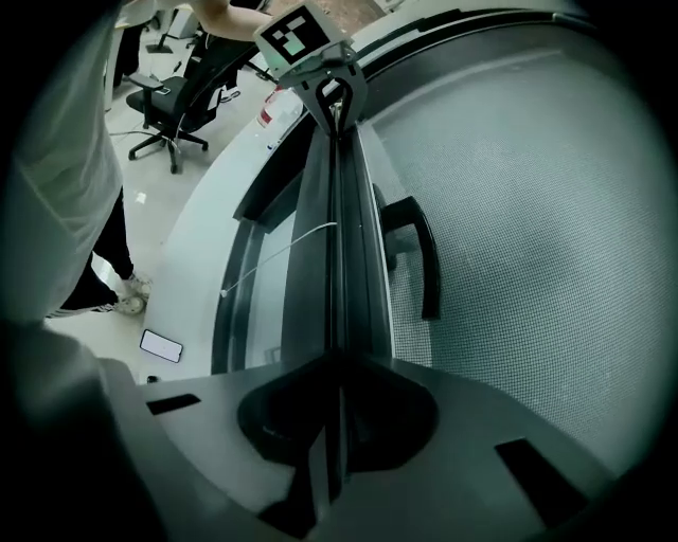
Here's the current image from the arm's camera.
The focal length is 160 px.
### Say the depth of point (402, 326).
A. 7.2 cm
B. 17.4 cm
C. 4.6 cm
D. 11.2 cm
B.

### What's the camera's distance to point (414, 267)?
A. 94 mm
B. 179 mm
B.

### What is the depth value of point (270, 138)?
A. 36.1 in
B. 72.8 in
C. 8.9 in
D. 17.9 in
A.

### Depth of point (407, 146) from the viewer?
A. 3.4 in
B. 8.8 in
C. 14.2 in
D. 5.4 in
B.

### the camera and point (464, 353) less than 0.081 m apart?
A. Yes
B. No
B.

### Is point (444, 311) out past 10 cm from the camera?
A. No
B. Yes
B.

